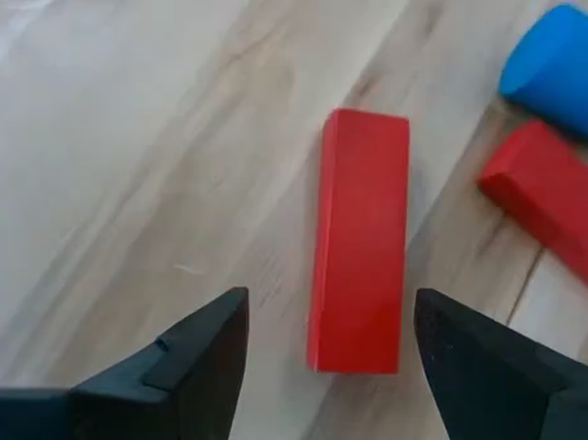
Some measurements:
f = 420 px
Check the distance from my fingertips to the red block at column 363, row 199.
About 33 millimetres.
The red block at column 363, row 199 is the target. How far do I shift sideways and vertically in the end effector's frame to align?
Right 8 millimetres, then up 24 millimetres.
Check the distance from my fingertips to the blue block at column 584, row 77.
About 107 millimetres.
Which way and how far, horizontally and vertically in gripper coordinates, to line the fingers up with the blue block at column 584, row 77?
Right 79 millimetres, then up 58 millimetres.
